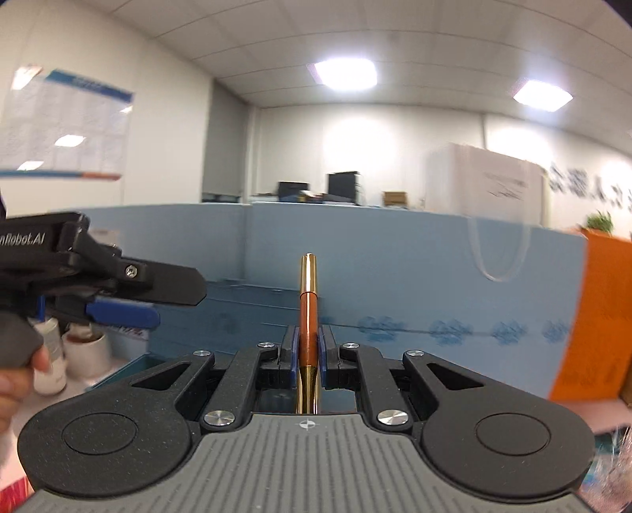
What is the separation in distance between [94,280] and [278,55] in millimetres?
3189

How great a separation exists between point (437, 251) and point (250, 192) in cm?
401.7

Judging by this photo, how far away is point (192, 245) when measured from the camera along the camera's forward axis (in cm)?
38.5

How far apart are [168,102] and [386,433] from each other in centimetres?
311.6

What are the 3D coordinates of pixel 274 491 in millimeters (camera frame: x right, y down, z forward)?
(-5, 37, 37)

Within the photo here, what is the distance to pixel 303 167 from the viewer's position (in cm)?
399.5

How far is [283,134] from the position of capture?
13.174 feet

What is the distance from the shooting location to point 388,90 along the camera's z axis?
3129 millimetres

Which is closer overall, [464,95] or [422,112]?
[464,95]

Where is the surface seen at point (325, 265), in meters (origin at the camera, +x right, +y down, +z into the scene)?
(0.022, 0.003, 0.332)

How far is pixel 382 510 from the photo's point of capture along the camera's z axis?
32 mm

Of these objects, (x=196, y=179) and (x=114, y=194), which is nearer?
(x=114, y=194)

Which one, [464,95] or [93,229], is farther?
[464,95]

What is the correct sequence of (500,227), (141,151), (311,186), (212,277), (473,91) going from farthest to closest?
(311,186), (473,91), (141,151), (212,277), (500,227)

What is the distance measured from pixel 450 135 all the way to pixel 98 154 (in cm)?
397.7

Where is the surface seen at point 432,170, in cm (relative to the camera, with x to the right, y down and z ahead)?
(17.4, -12.7, 36.5)

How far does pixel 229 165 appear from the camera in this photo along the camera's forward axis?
363.4cm

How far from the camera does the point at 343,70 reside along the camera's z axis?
271.7 centimetres

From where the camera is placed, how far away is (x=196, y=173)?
3026mm

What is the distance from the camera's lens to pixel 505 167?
0.971 feet

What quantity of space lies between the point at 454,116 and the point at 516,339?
4.06 metres

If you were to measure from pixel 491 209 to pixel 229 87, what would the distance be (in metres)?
3.88

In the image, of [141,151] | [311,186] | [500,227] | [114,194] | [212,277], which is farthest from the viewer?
[311,186]
